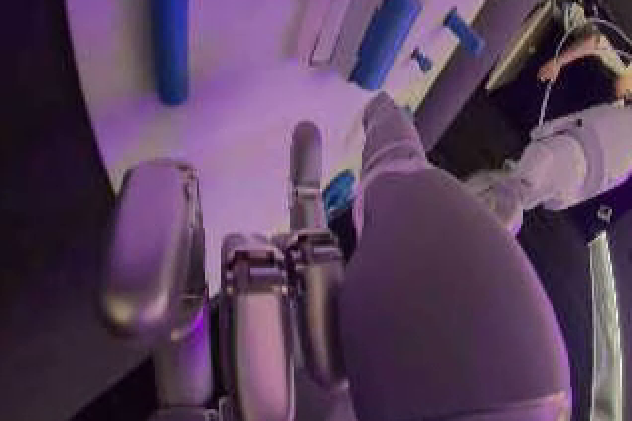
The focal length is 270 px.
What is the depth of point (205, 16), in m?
0.092
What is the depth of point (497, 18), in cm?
37.2
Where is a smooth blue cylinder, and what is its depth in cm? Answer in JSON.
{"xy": [392, 20], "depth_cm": 14.1}
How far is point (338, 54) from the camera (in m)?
0.155
